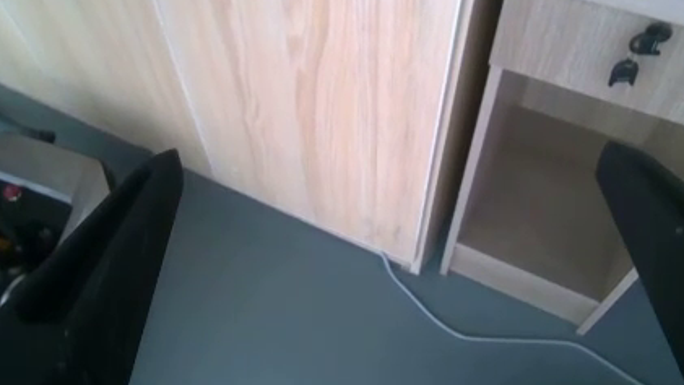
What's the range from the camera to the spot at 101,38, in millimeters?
906 mm

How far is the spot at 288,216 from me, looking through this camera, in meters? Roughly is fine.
1.20 m

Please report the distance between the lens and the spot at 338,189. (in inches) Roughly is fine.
37 in

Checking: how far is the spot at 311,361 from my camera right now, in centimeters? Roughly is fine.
101 cm

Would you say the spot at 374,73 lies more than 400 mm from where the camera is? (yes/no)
Yes

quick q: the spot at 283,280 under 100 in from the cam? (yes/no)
Yes

